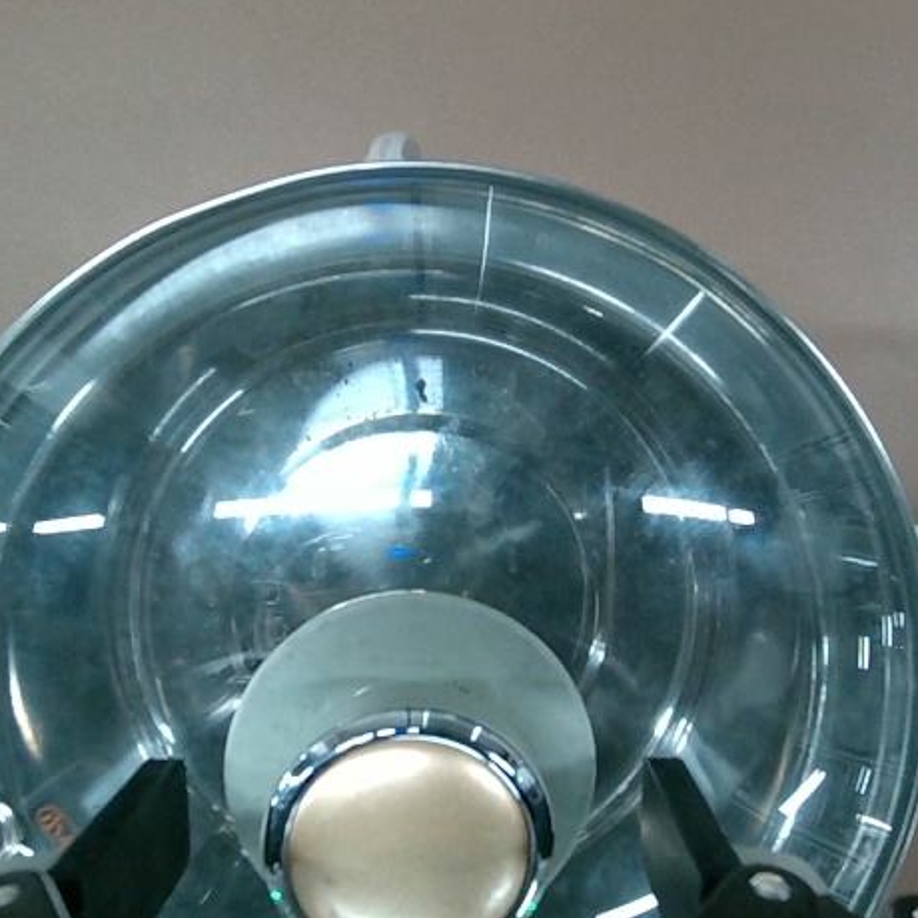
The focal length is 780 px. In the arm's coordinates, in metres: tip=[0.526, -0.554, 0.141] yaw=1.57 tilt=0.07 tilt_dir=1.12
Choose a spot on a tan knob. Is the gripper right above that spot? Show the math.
Tan knob: at (408, 843)
Going straight down, the gripper lands at: (416, 774)
Error right in the picture ~ -0.001 m
Error up in the picture ~ 0.011 m, ignoring height (the point only appears below the landing spot because of the viewpoint)
Picture right, in the arm's axes = (cos(yaw), sin(yaw)) = (cos(1.57), sin(1.57)) = (0.001, 1.000)
Picture up, in the arm's axes = (-sin(yaw), cos(yaw)) = (-1.000, 0.001)
Move = error right * picture right + error up * picture up = -0.001 * (0.001, 1.000) + 0.011 * (-1.000, 0.001) = (-0.011, -0.001) m
Target = tip + move = (0.526, -0.554) + (-0.011, -0.001) = (0.515, -0.555) m
Length of the move = sqrt((-0.011)**2 + (-0.001)**2) = 0.011 m
Lined up (within 0.02 m)? 0.011 < 0.02, so yes
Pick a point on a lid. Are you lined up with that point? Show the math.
Lid: at (346, 384)
Going straight down, the gripper lands at: (416, 774)
Error right in the picture ~ -0.015 m
Error up in the picture ~ 0.083 m
Picture right, in the arm's axes = (cos(yaw), sin(yaw)) = (cos(1.57), sin(1.57)) = (0.001, 1.000)
Picture up, in the arm's axes = (-sin(yaw), cos(yaw)) = (-1.000, 0.001)
Move = error right * picture right + error up * picture up = -0.015 * (0.001, 1.000) + 0.083 * (-1.000, 0.001) = (-0.083, -0.015) m
Target = tip + move = (0.526, -0.554) + (-0.083, -0.015) = (0.443, -0.569) m
Length of the move = sqrt((-0.083)**2 + (-0.015)**2) = 0.084 m
Lined up (within 0.02 m)? 0.084 >= 0.02, so no
